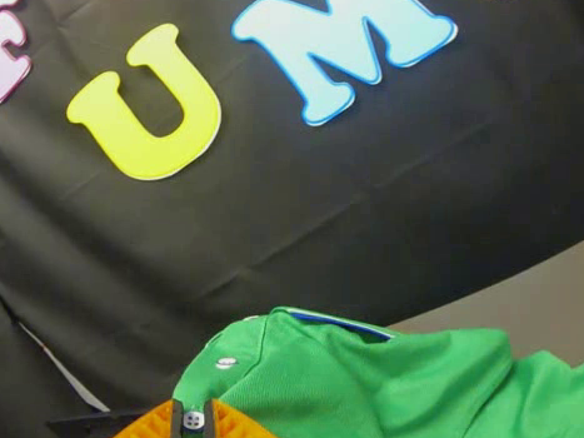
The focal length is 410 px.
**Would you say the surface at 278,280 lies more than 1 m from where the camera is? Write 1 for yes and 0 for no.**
0

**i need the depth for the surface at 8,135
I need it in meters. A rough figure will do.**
about 0.81 m

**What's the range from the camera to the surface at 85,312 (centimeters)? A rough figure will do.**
about 85 cm

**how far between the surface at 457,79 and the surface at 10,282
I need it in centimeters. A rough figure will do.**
about 111 cm

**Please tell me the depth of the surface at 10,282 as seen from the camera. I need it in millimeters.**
about 810 mm

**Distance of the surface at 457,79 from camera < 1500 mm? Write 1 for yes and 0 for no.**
1

